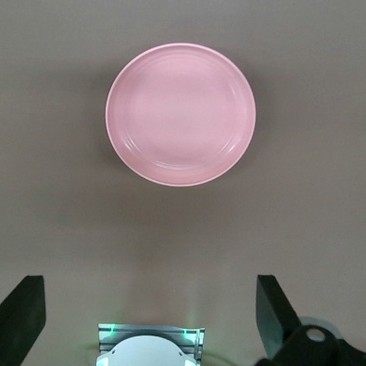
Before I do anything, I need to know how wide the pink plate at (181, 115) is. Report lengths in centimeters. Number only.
20.0

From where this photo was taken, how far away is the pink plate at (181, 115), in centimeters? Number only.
49.6

